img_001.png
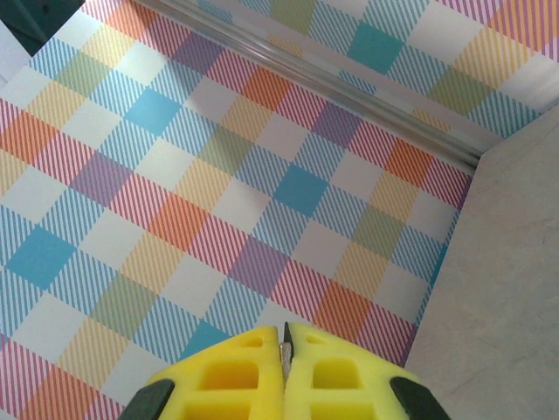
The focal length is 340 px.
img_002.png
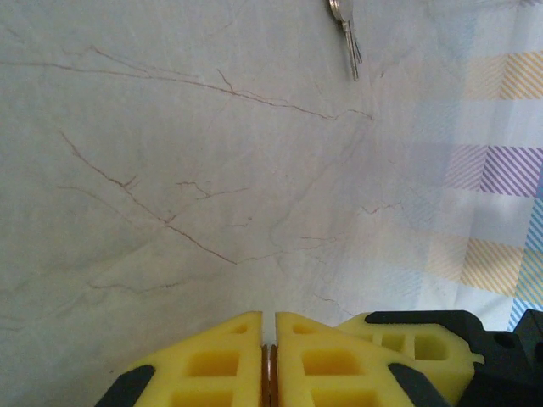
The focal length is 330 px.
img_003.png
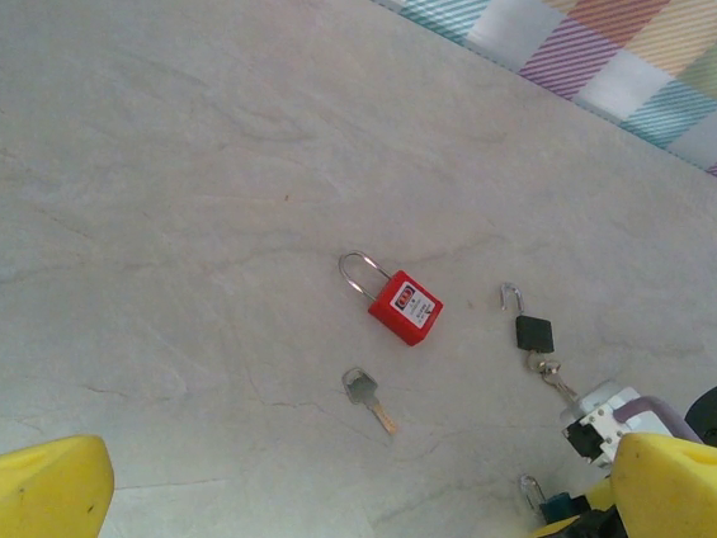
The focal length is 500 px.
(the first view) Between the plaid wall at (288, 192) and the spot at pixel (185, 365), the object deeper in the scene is the plaid wall at (288, 192).
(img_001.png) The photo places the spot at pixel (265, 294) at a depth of 63 cm.
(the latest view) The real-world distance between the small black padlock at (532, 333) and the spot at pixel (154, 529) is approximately 32 cm.
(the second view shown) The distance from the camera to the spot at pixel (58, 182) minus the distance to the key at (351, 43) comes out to -7 cm.
